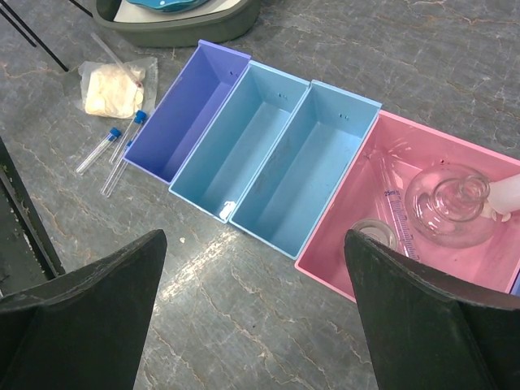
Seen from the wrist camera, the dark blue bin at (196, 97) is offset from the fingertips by 0.08 m to the left.
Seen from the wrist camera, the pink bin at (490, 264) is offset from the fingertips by 0.21 m to the right.
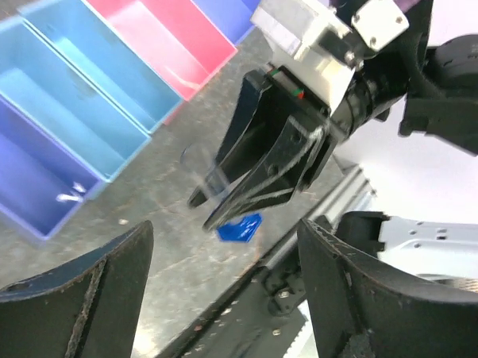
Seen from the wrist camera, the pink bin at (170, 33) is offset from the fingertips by 0.09 m to the left.
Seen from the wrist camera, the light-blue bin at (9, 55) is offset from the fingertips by 0.23 m to the left.
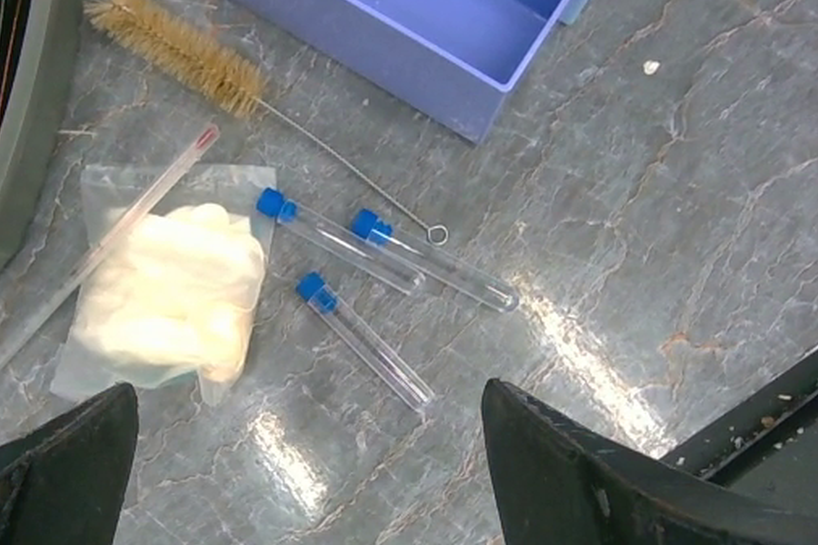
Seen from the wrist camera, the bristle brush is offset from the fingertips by 0.05 m to the left.
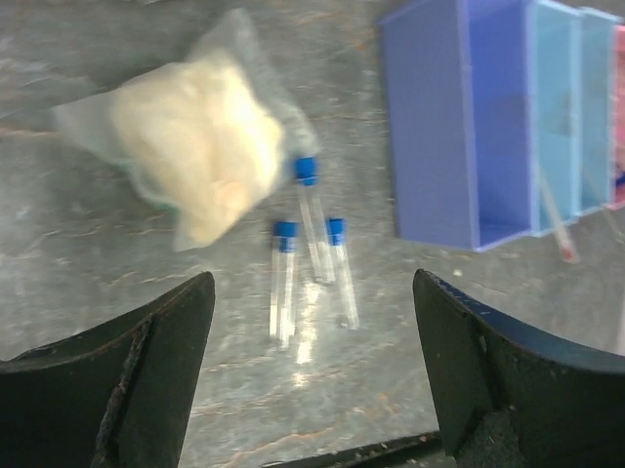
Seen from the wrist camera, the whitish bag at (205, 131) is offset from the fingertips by 0.05 m to the left.
